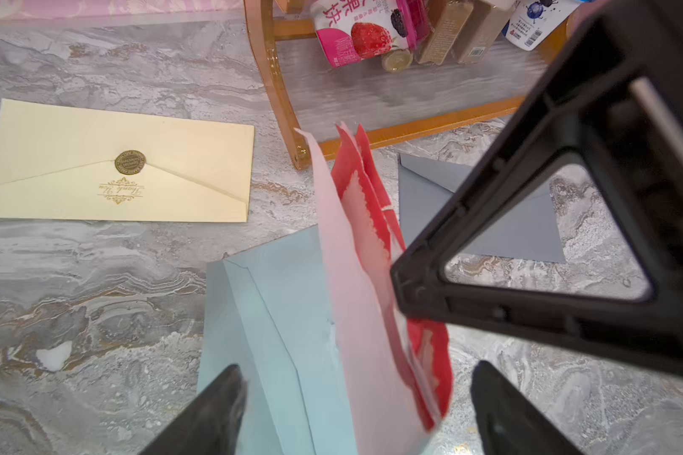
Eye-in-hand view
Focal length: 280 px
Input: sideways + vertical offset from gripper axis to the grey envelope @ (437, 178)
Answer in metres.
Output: To line the gripper up with the grey envelope @ (437, 178) in its own frame, it should move 0.097 metres right and 0.033 metres down.
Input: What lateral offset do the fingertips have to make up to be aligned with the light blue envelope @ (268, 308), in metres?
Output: 0.082 metres left to line up with the light blue envelope @ (268, 308).
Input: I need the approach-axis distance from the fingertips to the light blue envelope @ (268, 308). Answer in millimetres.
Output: Roughly 132 millimetres ahead of the tips.
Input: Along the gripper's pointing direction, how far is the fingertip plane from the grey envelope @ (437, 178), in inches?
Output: Around 10.7 inches forward.
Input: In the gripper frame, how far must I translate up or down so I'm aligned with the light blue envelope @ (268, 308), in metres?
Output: For the arm to point straight at the light blue envelope @ (268, 308), its up/down shift in gripper coordinates is 0.099 metres down.
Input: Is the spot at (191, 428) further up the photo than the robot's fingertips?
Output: No.
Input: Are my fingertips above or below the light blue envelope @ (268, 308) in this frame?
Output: In the frame, the fingertips are below the light blue envelope @ (268, 308).
